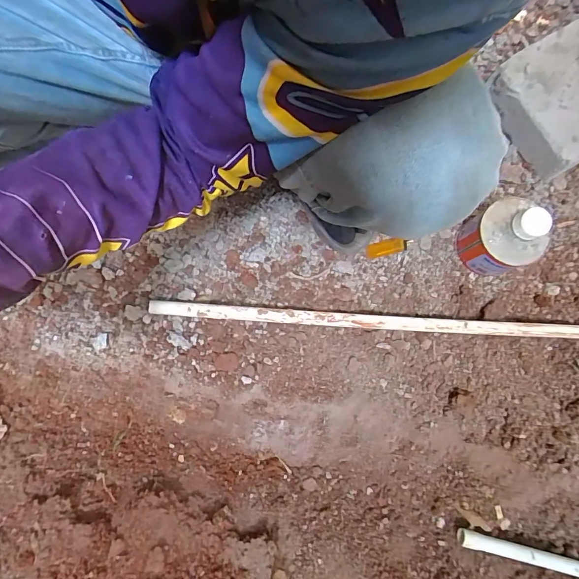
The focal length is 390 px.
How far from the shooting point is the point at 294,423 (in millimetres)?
627

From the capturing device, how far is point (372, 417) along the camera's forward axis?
1.946 feet

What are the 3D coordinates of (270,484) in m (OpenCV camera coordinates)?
(-0.031, 0.320, 0.644)

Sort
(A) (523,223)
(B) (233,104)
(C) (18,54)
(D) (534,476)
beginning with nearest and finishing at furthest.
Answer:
(B) (233,104) → (C) (18,54) → (A) (523,223) → (D) (534,476)

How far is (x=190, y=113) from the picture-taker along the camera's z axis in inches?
10.04

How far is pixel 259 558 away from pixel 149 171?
0.531 meters

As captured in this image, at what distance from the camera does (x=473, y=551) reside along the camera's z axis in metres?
0.628

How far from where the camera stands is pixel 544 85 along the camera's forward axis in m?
0.582

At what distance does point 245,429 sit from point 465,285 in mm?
421

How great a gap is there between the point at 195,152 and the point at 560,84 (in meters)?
0.598

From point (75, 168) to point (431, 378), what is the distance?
1.715 ft

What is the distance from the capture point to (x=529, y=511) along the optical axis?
62.6 cm

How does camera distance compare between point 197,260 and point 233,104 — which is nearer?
point 233,104

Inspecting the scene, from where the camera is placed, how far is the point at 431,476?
2.081 ft

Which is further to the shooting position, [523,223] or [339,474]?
[339,474]

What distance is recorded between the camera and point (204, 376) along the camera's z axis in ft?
1.857

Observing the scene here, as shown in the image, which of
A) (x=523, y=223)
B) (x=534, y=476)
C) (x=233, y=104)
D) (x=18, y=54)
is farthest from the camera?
(x=534, y=476)

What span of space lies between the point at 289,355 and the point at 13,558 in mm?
463

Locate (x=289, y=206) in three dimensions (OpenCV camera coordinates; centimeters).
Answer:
(0.0, -13.6, 63.9)

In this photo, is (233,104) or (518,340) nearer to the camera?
(233,104)

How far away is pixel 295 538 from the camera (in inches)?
23.41

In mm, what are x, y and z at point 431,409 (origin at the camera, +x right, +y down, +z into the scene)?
(206, 174, 568)

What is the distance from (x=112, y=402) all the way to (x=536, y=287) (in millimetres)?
722
